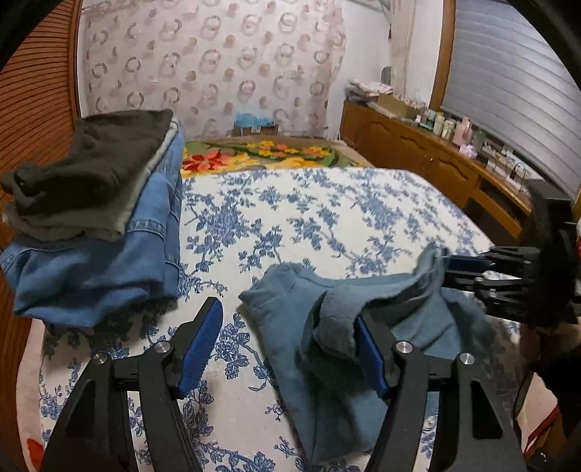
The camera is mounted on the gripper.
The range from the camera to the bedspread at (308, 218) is twenty-nine centimetres.
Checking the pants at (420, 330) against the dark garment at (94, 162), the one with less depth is the dark garment.
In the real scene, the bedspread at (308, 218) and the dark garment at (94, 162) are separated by twenty-four centimetres, point to point.
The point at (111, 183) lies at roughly eleven centimetres from the camera.
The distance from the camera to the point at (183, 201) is twenty-nine centimetres.
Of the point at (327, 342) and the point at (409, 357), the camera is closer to the point at (409, 357).
